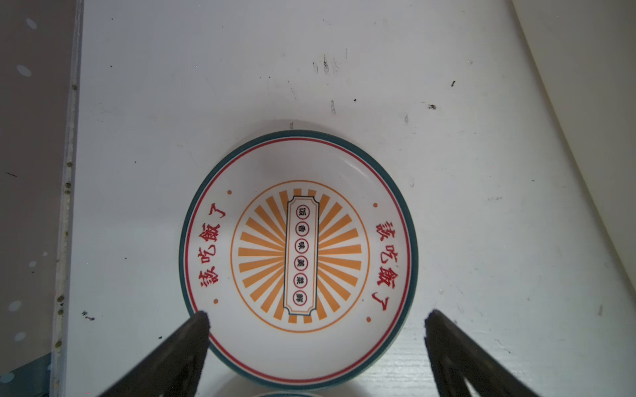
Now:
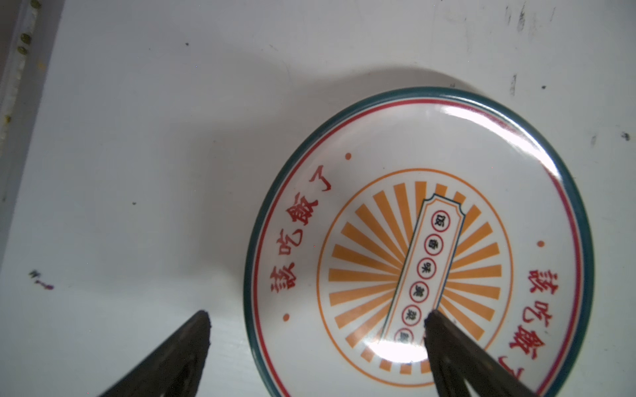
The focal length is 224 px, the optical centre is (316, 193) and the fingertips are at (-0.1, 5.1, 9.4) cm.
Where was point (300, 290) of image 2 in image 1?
[222, 282]
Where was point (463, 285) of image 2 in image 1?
[332, 250]
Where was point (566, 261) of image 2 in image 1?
[394, 211]
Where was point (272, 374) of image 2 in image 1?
[213, 341]
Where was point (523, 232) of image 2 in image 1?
[362, 201]
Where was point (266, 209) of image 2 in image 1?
[184, 239]
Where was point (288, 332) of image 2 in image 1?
[219, 310]
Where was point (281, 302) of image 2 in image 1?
[210, 292]
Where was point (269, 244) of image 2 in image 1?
[193, 259]
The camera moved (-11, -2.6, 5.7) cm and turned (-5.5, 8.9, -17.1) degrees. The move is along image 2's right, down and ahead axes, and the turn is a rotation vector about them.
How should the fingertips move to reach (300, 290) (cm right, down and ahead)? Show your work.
Same point in image 1: (222, 282)
Lens distortion: small
With the camera's turn undone = (222, 282) rotated by (5.5, -8.9, 17.1) degrees = (161, 227)
Shift in x = 161 - 300 = -139 px
Pixels from centre = 161 - 316 = -155 px
Depth = (focal length · move right - pixels from centre · move ahead) / shift = (224 · (-11) - (-155) · 5.7) / (-139) = (-2464 - (-883.5)) / (-139) = -1580.5 / (-139) = 11.4 cm
Right of the camera ≈ -0.8 cm
Down from the camera ≈ 4.6 cm
From the fingertips = (right, down, depth) - fingertips = (-0.8, 4.6, 11.4) - (-0.1, 5.1, 9.4) = (-0.7, -0.5, 2.0) cm
Is that point where the fingertips would close? no
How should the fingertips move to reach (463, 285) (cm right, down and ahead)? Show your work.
Same point in image 1: (332, 250)
Lens distortion: small
With the camera's turn undone = (332, 250) rotated by (5.5, -8.9, 17.1) degrees = (284, 225)
Shift in x = 284 - 463 = -179 px
Pixels from centre = 284 - 316 = -32 px
Depth = (focal length · move right - pixels from centre · move ahead) / shift = (224 · (-11) - (-32) · 5.7) / (-179) = (-2464 - (-182.4)) / (-179) = -2281.6 / (-179) = 12.7 cm
Right of the camera ≈ 8.4 cm
Down from the camera ≈ 4.9 cm
From the fingertips = (right, down, depth) - fingertips = (8.4, 4.9, 12.7) - (-0.1, 5.1, 9.4) = (8.5, -0.2, 3.3) cm
Is that point where the fingertips would close? no
